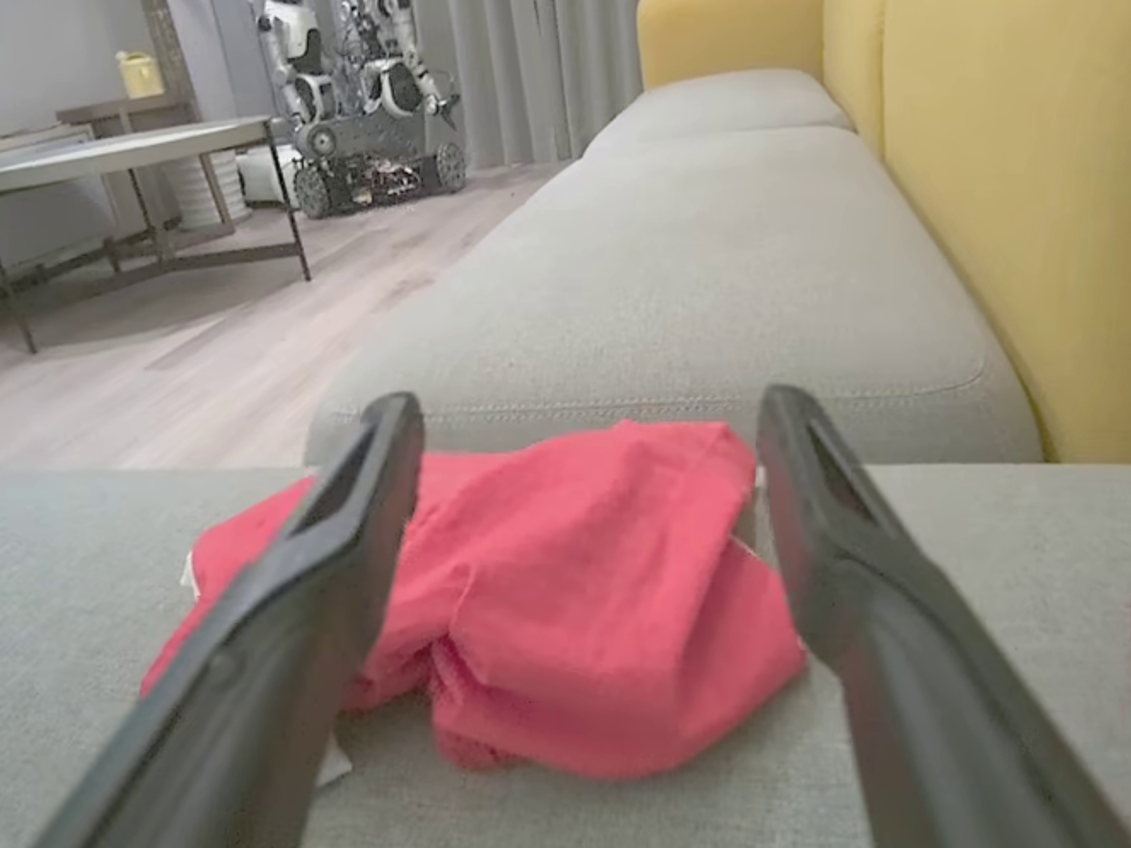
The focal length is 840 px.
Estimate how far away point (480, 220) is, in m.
2.865
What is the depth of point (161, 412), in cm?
162.9
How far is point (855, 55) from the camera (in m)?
1.753
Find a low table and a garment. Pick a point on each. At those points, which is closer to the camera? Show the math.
Low table: at (118, 164), depth ≈ 202.6 cm
Garment: at (579, 589), depth ≈ 24.8 cm
Comparison: 24.8 < 202.6
Closer to the camera: garment
